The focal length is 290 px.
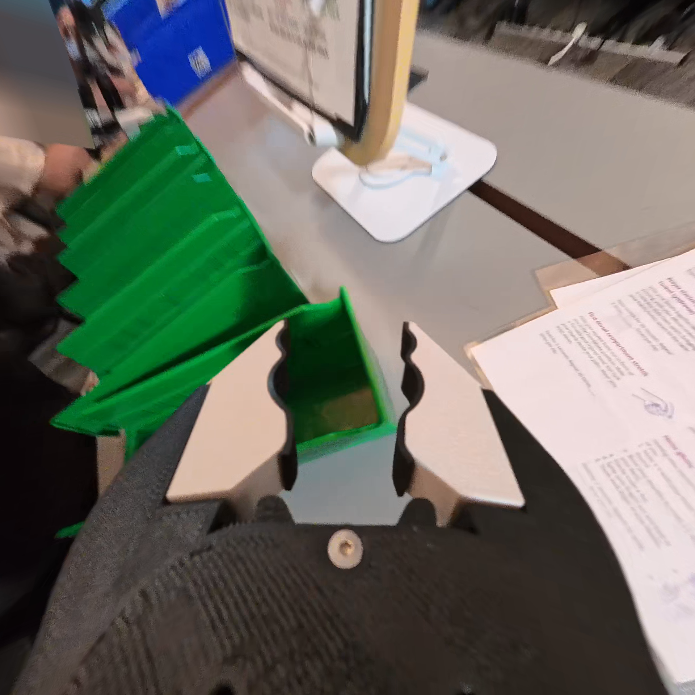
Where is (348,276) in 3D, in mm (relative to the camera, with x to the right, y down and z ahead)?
(1, -85, 349)

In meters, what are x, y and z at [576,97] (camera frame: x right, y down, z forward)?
(0.252, -0.275, 0.321)

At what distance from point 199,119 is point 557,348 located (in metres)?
0.881

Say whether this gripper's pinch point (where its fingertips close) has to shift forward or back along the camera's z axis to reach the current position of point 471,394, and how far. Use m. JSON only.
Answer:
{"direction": "back", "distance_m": 0.065}

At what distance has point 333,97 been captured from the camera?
0.199m

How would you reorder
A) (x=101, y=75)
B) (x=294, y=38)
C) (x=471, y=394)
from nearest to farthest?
(x=471, y=394)
(x=294, y=38)
(x=101, y=75)

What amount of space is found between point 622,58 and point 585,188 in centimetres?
161.9

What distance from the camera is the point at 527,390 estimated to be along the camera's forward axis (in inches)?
9.23

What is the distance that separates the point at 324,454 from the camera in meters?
0.269

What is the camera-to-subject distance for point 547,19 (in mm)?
1416

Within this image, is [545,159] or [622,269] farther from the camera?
[545,159]

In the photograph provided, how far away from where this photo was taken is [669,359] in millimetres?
208

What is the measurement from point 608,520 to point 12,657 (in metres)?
0.639

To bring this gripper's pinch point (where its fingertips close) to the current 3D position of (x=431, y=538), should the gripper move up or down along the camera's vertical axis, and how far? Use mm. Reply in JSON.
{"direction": "down", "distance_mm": 48}

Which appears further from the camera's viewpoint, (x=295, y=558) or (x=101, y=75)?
(x=101, y=75)

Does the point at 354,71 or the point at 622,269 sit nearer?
the point at 354,71

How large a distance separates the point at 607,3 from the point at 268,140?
6.182 feet

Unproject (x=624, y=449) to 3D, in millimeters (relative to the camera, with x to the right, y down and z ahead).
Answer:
(189, 69, 199)

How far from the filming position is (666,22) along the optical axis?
43.67 inches

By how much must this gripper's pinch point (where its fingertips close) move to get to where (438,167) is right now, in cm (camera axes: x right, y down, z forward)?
(10.9, -20.1, 19.5)

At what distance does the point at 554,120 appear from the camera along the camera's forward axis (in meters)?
0.320

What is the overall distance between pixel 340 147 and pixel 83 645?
278 mm

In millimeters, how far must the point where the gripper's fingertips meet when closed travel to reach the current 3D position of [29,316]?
711

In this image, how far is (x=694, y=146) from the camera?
25.5 cm

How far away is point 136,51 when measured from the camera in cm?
67.4

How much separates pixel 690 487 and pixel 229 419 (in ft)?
0.898

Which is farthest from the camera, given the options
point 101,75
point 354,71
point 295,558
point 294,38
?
point 101,75
